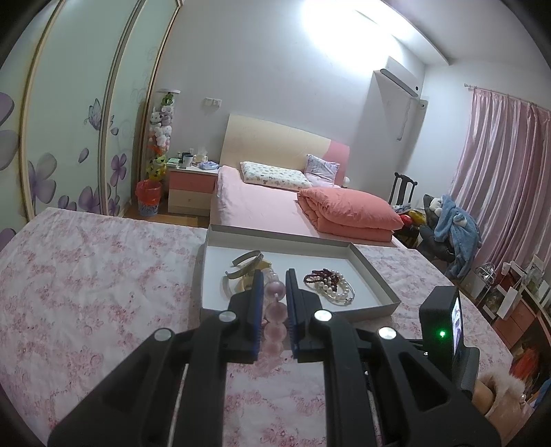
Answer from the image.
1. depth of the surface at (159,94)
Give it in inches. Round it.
The depth is 60 inches.
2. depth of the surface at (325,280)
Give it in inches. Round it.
The depth is 14 inches.
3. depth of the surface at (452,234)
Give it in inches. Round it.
The depth is 56 inches.
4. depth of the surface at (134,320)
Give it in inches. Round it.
The depth is 8 inches.
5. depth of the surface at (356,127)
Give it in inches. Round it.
The depth is 91 inches.
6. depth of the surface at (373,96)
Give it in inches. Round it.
The depth is 85 inches.
